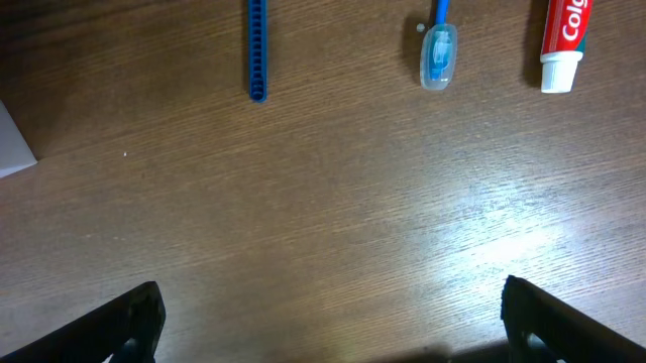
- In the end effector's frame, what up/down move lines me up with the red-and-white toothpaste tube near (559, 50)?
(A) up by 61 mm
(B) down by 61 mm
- A
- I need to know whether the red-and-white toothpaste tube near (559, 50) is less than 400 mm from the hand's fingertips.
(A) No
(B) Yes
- B
